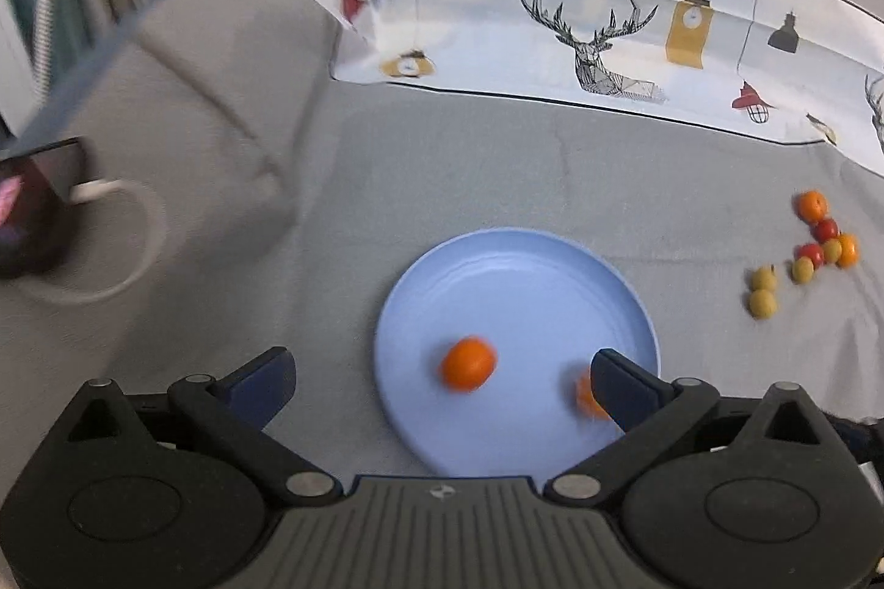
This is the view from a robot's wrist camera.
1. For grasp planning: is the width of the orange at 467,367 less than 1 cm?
nope
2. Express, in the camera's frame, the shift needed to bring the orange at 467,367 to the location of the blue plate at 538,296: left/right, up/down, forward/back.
right by 5.5 cm, up by 3.8 cm and forward by 5.6 cm
